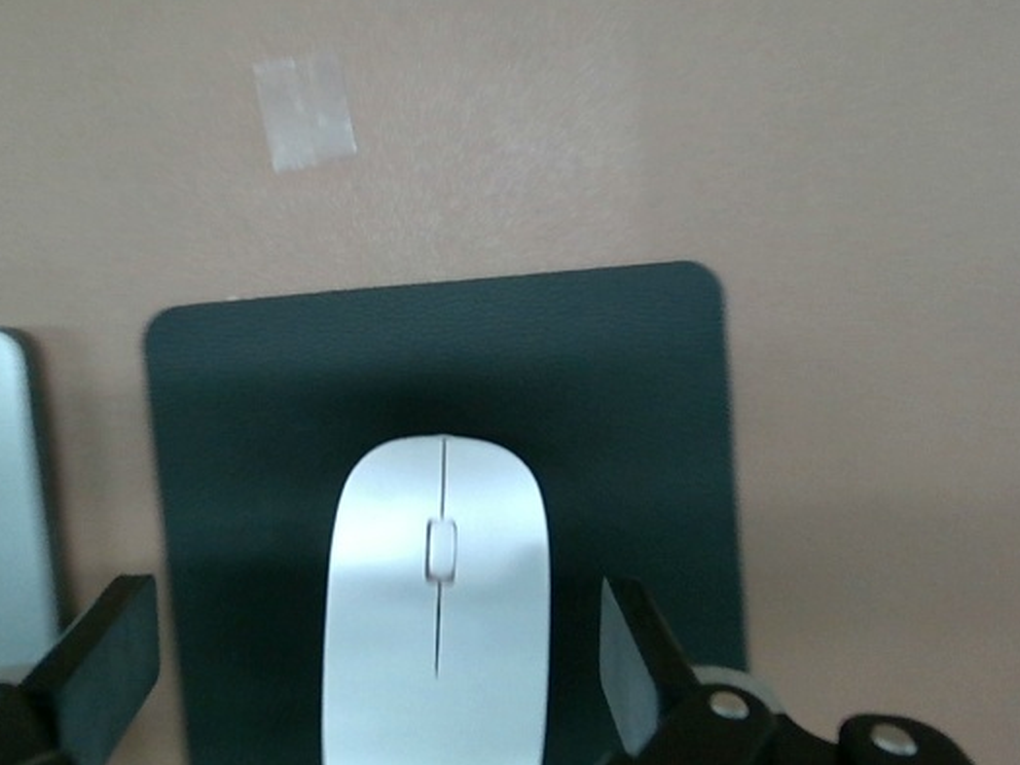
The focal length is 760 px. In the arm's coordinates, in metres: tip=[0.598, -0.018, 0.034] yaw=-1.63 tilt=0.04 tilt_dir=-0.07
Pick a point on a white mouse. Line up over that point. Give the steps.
White mouse: pixel (440, 604)
Going straight down, the gripper lands at: (389, 544)
Error right in the picture ~ 0.013 m
Error up in the picture ~ -0.014 m
Picture right, in the arm's axes = (cos(yaw), sin(yaw)) = (cos(-1.63), sin(-1.63)) = (-0.059, -0.998)
Picture up, in the arm's axes = (-sin(yaw), cos(yaw)) = (0.998, -0.059)
Move = error right * picture right + error up * picture up = 0.013 * (-0.059, -0.998) + (-0.014) * (0.998, -0.059) = (-0.015, -0.012) m
New position = tip + move = (0.598, -0.018) + (-0.015, -0.012) = (0.583, -0.030) m
Distance to move = sqrt((-0.015)**2 + (-0.012)**2) = 0.019 m
Lined up before the move (within 0.02 m)? 0.019 < 0.02, so yes
